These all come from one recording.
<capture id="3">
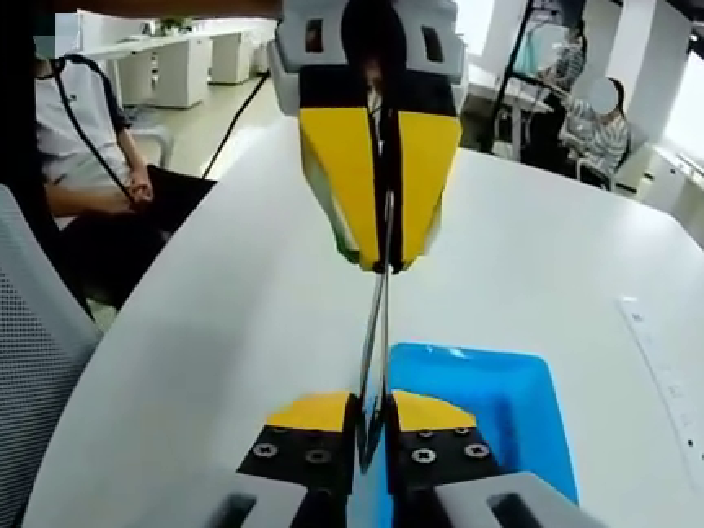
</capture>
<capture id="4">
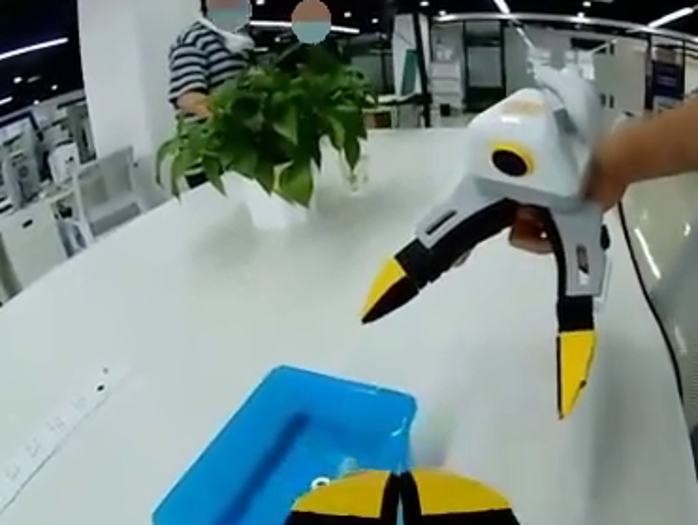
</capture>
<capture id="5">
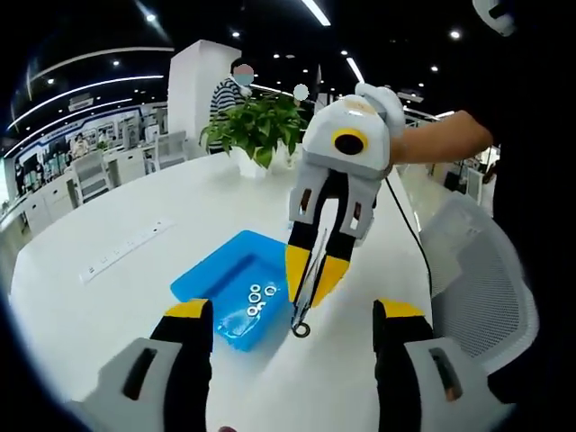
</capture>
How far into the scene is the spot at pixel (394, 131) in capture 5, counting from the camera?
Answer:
Roughly 135 millimetres
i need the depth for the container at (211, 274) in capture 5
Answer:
Roughly 258 millimetres
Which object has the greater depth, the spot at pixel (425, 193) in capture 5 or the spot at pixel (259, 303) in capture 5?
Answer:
The spot at pixel (425, 193) in capture 5
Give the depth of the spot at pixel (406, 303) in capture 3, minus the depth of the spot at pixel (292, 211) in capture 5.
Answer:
161 millimetres
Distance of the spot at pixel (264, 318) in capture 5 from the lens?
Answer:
Roughly 193 millimetres
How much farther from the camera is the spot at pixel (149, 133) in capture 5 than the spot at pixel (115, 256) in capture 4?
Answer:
1569 millimetres
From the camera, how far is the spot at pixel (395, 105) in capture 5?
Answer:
Roughly 123 millimetres
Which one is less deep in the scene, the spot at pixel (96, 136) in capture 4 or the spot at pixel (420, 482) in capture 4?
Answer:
The spot at pixel (420, 482) in capture 4
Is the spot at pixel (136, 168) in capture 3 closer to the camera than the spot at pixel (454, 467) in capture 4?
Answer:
Nope
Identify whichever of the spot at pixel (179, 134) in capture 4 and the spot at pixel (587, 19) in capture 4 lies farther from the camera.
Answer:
The spot at pixel (587, 19) in capture 4
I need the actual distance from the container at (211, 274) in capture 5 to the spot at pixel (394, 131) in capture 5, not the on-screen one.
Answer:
Roughly 290 millimetres
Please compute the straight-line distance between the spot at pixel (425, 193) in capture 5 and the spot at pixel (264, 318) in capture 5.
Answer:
Roughly 4142 millimetres
